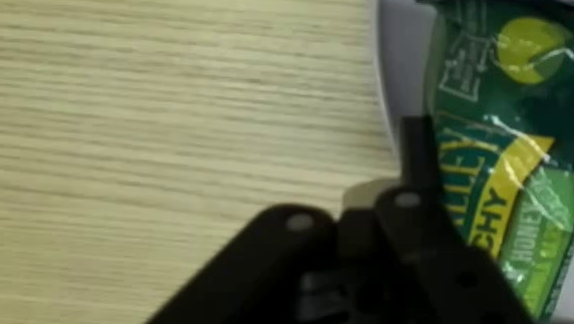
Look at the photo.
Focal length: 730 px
What's the distance from my viewpoint to pixel (x=427, y=186)? Tell me briefly. Roughly 0.131m.
Can you tell how far pixel (x=94, y=205) is from the camera? Tell me briefly. 0.276m, roughly.
What is the distance between the camera and pixel (x=503, y=19)? Tell me briefly. 0.140m from the camera.
Need depth of pixel (x=297, y=97) from the camera. Tell me briefly. Maybe 0.245m.
Kindly provide the distance between pixel (x=427, y=186) and pixel (x=318, y=22). Tell me briefly. Approximately 0.112m.
I'm trying to figure out how much farther back pixel (x=318, y=22) is than pixel (x=207, y=295). Any idea? Tell me briefly. Around 0.124m, I think.
